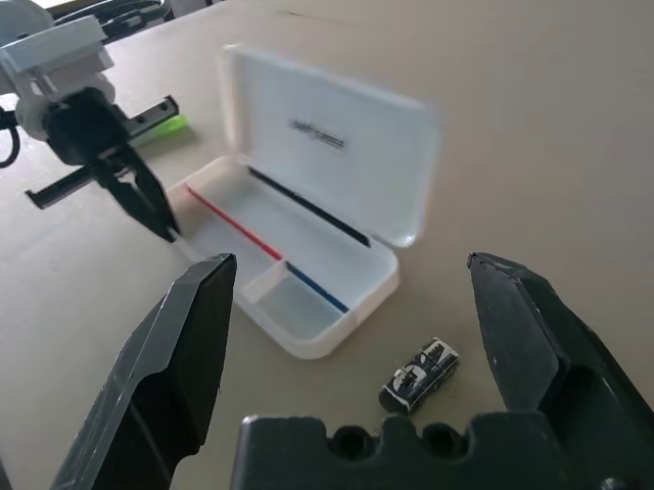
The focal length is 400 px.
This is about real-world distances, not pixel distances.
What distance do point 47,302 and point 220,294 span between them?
9.21 inches

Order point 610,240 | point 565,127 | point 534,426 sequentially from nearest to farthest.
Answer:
point 534,426, point 610,240, point 565,127

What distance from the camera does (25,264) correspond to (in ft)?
1.002

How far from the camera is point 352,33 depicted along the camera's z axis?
58.0 centimetres

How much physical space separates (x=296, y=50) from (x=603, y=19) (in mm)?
389

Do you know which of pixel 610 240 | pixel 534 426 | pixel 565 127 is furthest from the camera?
pixel 565 127

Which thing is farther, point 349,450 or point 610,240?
point 610,240

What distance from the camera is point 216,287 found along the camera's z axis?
0.105 meters

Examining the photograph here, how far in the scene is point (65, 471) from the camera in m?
0.061

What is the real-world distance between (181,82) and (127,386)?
1.738 ft

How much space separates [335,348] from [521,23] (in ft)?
1.723

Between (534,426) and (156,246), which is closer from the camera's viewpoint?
(534,426)

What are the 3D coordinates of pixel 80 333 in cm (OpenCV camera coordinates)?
(-15.3, 5.7, 25.5)

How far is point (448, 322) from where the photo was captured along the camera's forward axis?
0.233 meters

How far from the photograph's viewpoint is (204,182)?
350 mm

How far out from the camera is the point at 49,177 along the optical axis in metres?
0.396

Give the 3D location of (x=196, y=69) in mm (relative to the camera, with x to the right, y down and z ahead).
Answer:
(-169, -237, 546)

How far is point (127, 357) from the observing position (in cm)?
7.8

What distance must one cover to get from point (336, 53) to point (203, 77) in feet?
0.580

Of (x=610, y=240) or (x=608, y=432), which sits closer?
(x=608, y=432)

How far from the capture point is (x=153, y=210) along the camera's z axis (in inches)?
11.34

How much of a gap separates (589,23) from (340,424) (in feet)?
1.869

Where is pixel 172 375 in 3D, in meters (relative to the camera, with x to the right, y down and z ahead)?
(-0.028, 0.025, 0.076)
